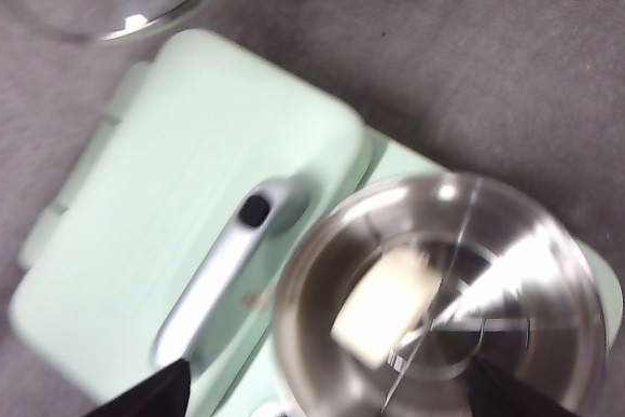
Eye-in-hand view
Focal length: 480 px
Tell me the sideways offset of the smooth cream-white block relative to the end effector.
Answer: Right by 1.2 inches
Depth reading at the smooth cream-white block?
Answer: Approximately 9.7 inches
